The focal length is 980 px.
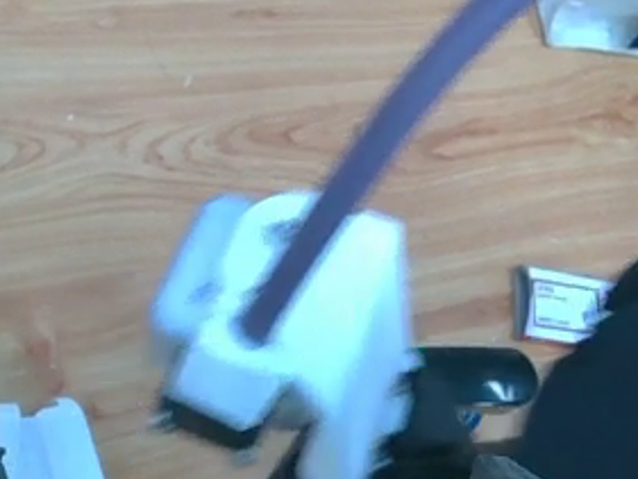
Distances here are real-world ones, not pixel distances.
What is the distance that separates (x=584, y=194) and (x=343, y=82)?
158 mm

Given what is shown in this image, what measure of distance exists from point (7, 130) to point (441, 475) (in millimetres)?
292

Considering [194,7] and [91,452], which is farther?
[194,7]

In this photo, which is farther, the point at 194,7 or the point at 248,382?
the point at 194,7

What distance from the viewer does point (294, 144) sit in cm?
51.2

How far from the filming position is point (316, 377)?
19.1cm

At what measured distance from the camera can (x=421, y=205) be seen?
0.534 m

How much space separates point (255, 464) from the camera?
1.474 ft

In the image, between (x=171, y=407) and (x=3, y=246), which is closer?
(x=171, y=407)

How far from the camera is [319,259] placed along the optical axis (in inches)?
7.15

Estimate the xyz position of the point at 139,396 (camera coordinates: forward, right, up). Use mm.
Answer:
(436, -82, -71)

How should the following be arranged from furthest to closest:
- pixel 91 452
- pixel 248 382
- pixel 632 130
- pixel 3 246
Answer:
pixel 632 130 → pixel 3 246 → pixel 91 452 → pixel 248 382

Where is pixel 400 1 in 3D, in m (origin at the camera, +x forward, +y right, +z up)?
(0.571, 0.044, 0.131)

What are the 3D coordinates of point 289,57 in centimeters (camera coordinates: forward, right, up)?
(52.7, -1.7, 9.3)

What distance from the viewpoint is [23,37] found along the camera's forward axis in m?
0.467

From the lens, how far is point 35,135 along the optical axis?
1.491 ft

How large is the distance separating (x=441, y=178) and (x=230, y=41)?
13.4 cm

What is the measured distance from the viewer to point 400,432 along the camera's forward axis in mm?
244

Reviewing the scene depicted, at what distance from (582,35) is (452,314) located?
0.201 metres

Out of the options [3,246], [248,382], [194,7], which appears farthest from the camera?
[194,7]

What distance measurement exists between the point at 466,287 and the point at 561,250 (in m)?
0.070

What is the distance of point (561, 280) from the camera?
545 mm
